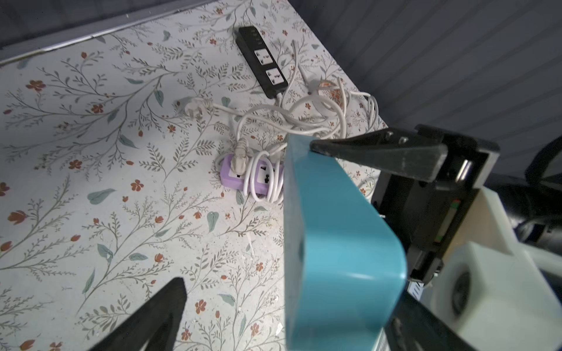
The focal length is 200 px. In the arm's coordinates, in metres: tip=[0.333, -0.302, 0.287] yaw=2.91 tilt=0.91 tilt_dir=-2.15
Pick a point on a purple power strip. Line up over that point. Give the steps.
Purple power strip: pixel (234, 179)
Going straight down, the gripper lands at: (217, 265)
Error right in the picture: about 0.011 m
Error up in the picture: about 0.128 m
Picture right, in the arm's axes = (cos(yaw), sin(yaw)) = (cos(2.91), sin(2.91)) = (-0.973, 0.230)
Picture up, in the arm's axes = (-sin(yaw), cos(yaw)) = (-0.230, -0.973)
Move = error right * picture right + error up * picture up = 0.011 * (-0.973, 0.230) + 0.128 * (-0.230, -0.973) = (-0.040, -0.122) m
New position = tip + move = (0.333, -0.302) + (-0.040, -0.122) = (0.293, -0.424) m
Distance to move = sqrt((-0.040)^2 + (-0.122)^2) = 0.128 m
Lined up already (within 0.02 m)? 0.128 >= 0.02, so no
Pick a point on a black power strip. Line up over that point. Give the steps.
Black power strip: pixel (267, 66)
Going straight down, the gripper lands at: (217, 265)
Error right in the picture: about 0.063 m
Error up in the picture: about 0.386 m
Picture right, in the arm's axes = (cos(yaw), sin(yaw)) = (cos(2.91), sin(2.91)) = (-0.973, 0.230)
Picture up, in the arm's axes = (-sin(yaw), cos(yaw)) = (-0.230, -0.973)
Move = error right * picture right + error up * picture up = 0.063 * (-0.973, 0.230) + 0.386 * (-0.230, -0.973) = (-0.150, -0.361) m
New position = tip + move = (0.333, -0.302) + (-0.150, -0.361) = (0.183, -0.663) m
Distance to move = sqrt((-0.150)^2 + (-0.361)^2) = 0.391 m
Lined up already (within 0.02 m)? 0.391 >= 0.02, so no
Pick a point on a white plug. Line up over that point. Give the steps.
White plug: pixel (193, 107)
Going straight down, the gripper lands at: (217, 265)
Error right in the picture: about -0.070 m
Error up in the picture: about 0.245 m
Picture right, in the arm's axes = (cos(yaw), sin(yaw)) = (cos(2.91), sin(2.91)) = (-0.973, 0.230)
Picture up, in the arm's axes = (-sin(yaw), cos(yaw)) = (-0.230, -0.973)
Move = error right * picture right + error up * picture up = -0.070 * (-0.973, 0.230) + 0.245 * (-0.230, -0.973) = (0.012, -0.254) m
New position = tip + move = (0.333, -0.302) + (0.012, -0.254) = (0.345, -0.556) m
Distance to move = sqrt(0.012^2 + (-0.254)^2) = 0.254 m
Lined up already (within 0.02 m)? 0.254 >= 0.02, so no
